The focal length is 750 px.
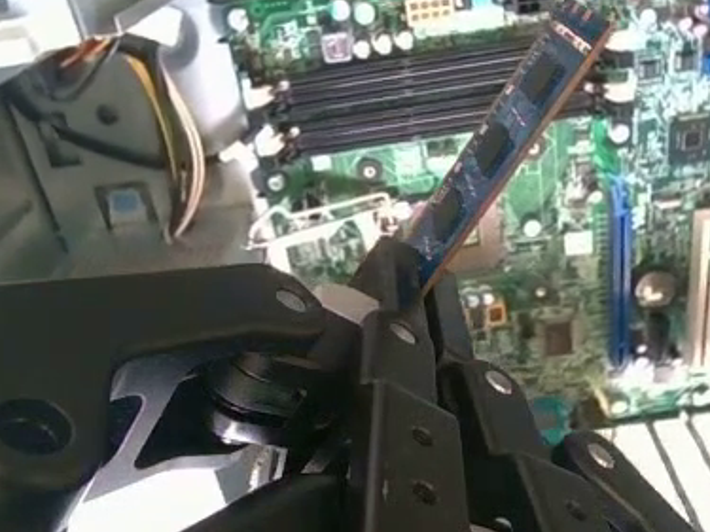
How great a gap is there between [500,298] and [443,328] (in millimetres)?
245

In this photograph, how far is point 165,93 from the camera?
0.331 meters

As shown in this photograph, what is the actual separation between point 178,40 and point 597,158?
0.633 feet

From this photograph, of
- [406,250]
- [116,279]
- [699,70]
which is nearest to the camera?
[116,279]

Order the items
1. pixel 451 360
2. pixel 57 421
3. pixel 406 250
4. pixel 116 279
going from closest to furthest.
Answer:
pixel 57 421
pixel 116 279
pixel 451 360
pixel 406 250

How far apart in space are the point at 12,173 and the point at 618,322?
297mm

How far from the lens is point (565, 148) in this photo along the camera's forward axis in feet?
1.110

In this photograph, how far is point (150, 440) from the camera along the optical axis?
9.9 cm

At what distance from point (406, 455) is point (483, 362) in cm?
4.7

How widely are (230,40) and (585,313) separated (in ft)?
0.703

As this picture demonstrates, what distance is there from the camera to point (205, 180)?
1.180 ft

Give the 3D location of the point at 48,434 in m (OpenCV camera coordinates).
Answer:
(-0.028, 0.016, 0.069)

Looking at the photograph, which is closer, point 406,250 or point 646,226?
point 406,250

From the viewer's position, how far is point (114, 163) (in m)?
0.359

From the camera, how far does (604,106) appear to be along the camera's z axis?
0.313 m

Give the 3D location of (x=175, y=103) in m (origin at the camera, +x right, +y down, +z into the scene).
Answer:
(-0.080, -0.072, 0.339)

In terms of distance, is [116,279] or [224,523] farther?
[116,279]

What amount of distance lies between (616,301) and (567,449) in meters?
0.272

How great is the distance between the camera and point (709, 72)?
0.315 metres

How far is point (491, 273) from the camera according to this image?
36.8cm

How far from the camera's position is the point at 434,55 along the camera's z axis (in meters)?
0.315

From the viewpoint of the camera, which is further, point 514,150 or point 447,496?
point 514,150

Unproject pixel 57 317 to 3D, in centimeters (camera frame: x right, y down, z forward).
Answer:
(-3.3, 0.6, 8.3)
